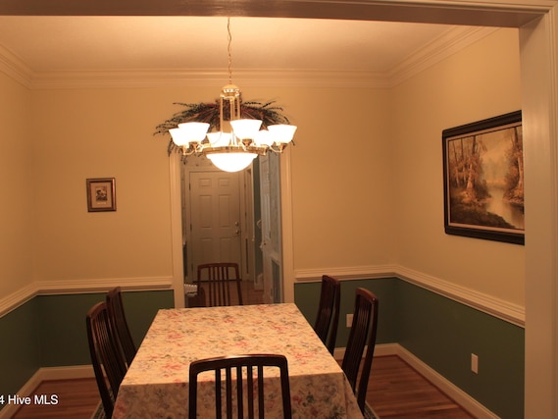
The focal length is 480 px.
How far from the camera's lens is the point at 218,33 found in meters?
3.14

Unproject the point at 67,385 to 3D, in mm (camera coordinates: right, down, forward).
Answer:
(-1690, 1400, 3850)

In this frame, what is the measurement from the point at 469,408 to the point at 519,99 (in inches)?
78.8

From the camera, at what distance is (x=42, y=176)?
3.96m

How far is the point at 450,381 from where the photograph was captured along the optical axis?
3417mm

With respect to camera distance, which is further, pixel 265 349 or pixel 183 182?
pixel 183 182

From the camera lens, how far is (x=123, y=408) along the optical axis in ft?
6.31

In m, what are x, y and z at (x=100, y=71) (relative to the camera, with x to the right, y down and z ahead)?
(-1.46, -1.13, 3.93)

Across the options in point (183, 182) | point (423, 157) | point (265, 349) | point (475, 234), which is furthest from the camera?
point (183, 182)

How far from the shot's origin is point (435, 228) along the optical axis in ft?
11.8

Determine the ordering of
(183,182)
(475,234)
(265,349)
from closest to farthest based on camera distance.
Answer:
1. (265,349)
2. (475,234)
3. (183,182)

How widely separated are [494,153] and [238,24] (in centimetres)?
172

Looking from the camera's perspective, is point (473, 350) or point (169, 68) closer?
point (473, 350)

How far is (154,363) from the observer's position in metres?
2.19

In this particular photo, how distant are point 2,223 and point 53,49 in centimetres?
126

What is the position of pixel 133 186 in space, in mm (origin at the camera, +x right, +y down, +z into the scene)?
(-1216, -189, 4040)

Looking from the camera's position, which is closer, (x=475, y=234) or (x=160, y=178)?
(x=475, y=234)

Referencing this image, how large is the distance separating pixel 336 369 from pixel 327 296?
3.22 ft

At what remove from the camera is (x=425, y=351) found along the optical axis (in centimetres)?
382

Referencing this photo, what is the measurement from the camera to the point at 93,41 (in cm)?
323

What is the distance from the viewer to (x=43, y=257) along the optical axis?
3991mm

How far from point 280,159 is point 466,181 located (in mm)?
1616

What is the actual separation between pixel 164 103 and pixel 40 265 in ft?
5.53
